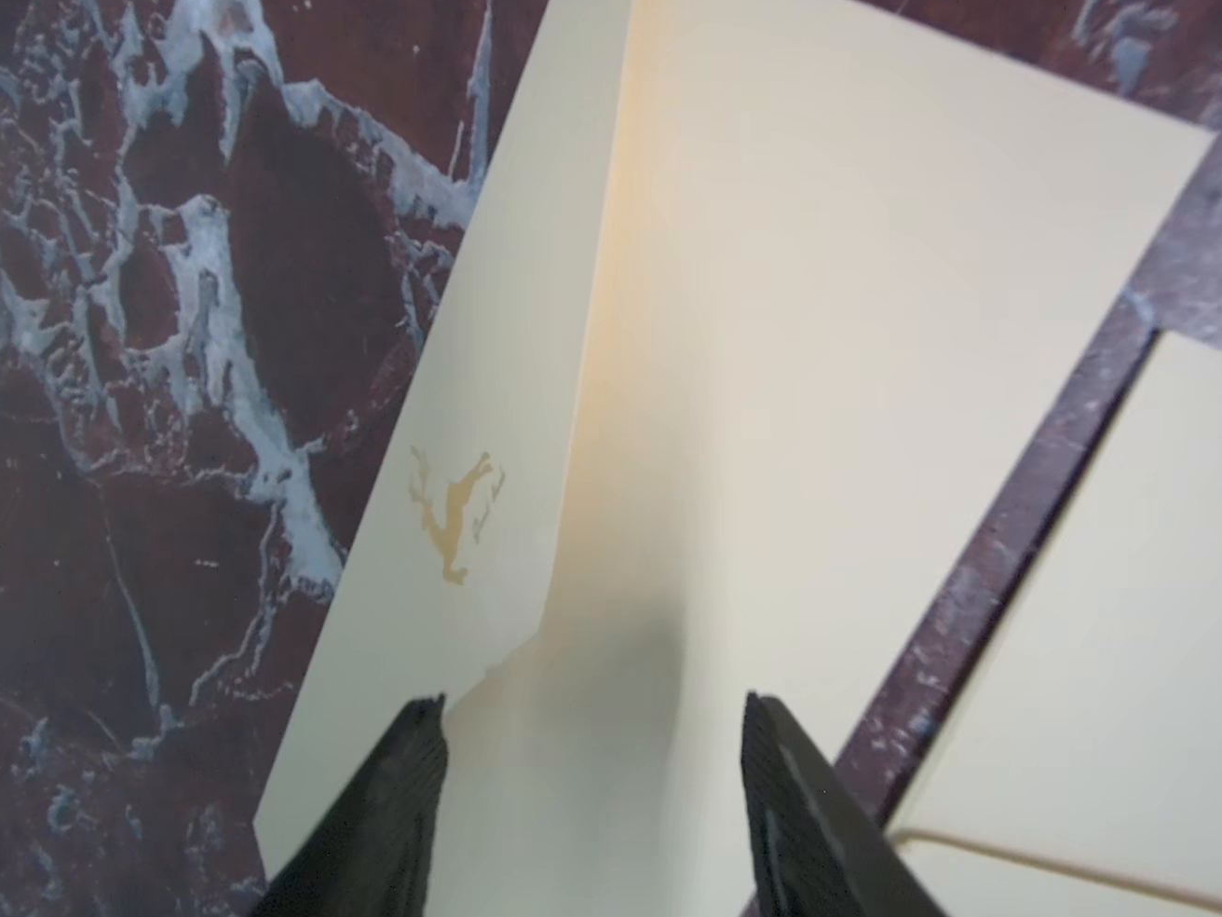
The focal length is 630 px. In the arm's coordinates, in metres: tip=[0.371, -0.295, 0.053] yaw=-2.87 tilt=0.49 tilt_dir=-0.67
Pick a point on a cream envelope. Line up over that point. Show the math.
Cream envelope: at (811, 229)
Where the gripper would land: (643, 615)
Gap right in the image ≈ 0.032 m
Gap up in the image ≈ 0.072 m
Image right, in the arm's axes = (cos(yaw), sin(yaw)) = (cos(-2.87), sin(-2.87)) = (-0.963, -0.268)
Image up, in the arm's axes = (-sin(yaw), cos(yaw)) = (0.268, -0.963)
Move = gap right · image right + gap up · image up = 0.032 · (-0.963, -0.268) + 0.072 · (0.268, -0.963) = (-0.012, -0.078) m
Goal = tip + move = (0.371, -0.295) + (-0.012, -0.078) = (0.359, -0.373) m
Distance to move = √((-0.012)² + (-0.078)²) = 0.079 m
Lined up to begin with (within 0.02 m)? 0.079 ≥ 0.02, so no
